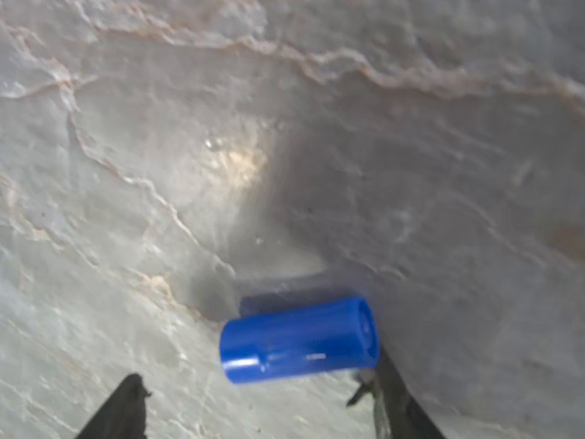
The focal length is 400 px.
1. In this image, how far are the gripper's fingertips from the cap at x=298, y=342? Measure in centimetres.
1.9
